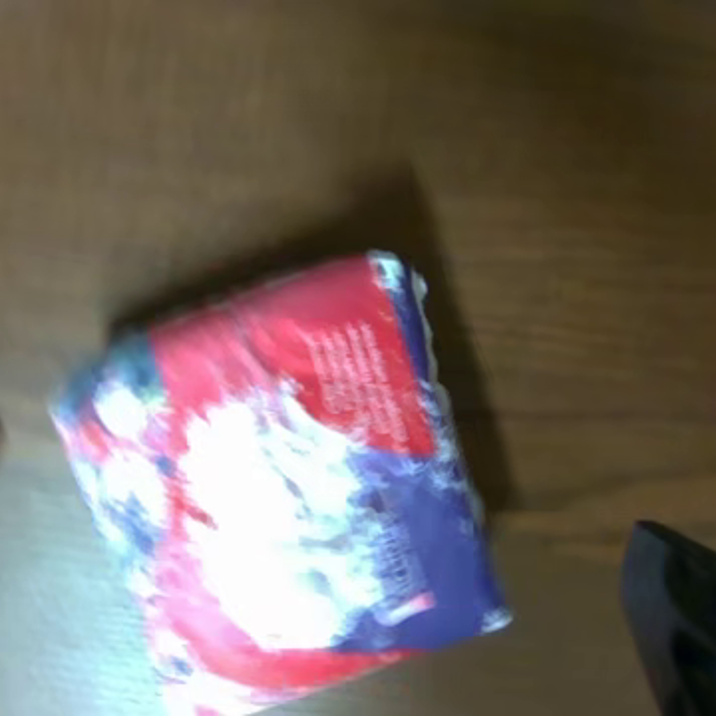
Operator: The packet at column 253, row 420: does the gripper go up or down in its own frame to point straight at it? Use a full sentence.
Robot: For pointing at the packet at column 253, row 420, the required vertical shift in gripper coordinates is down.
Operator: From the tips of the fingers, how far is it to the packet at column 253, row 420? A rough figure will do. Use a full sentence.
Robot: The gap from the gripper tips to the packet at column 253, row 420 is around 10 cm.
